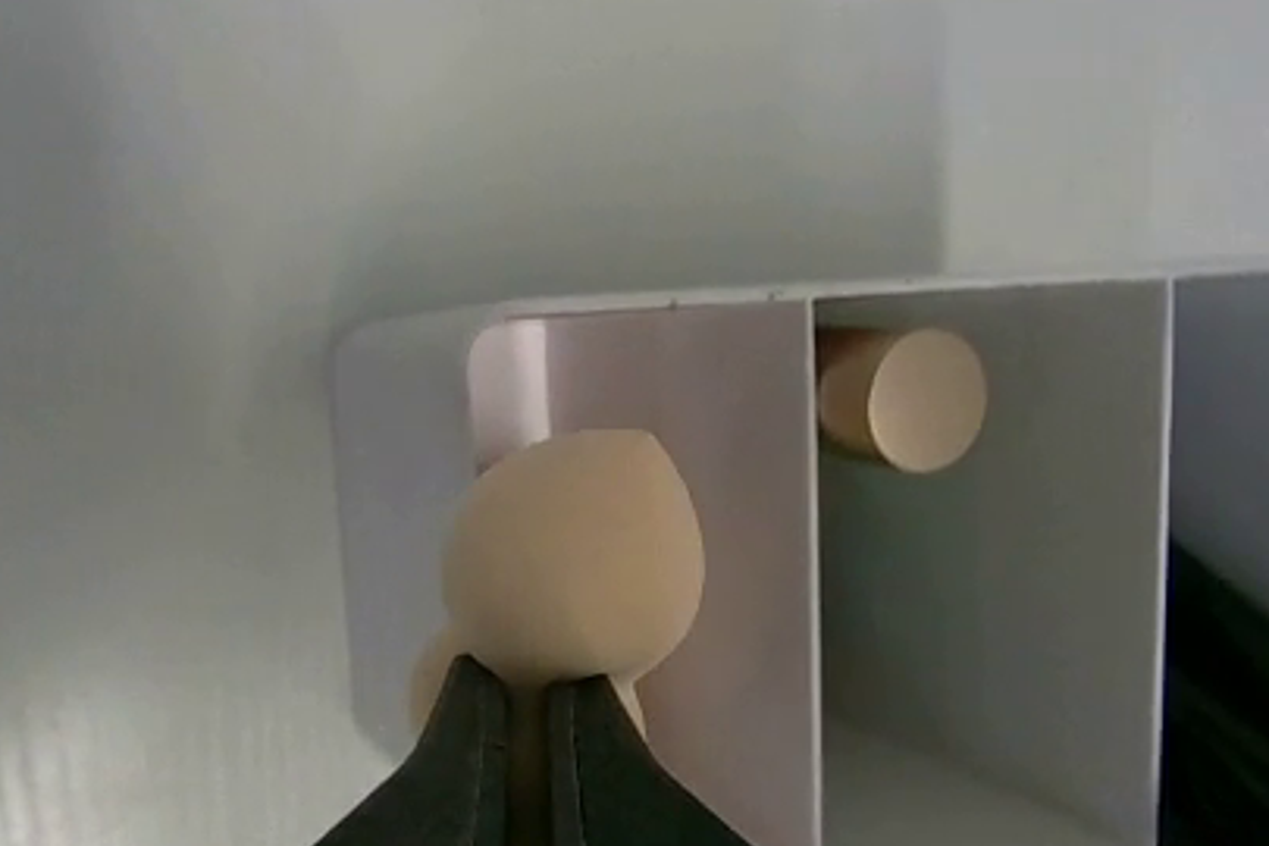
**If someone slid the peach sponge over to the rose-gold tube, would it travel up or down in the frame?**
up

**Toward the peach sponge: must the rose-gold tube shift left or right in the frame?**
left

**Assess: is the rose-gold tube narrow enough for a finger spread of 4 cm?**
yes

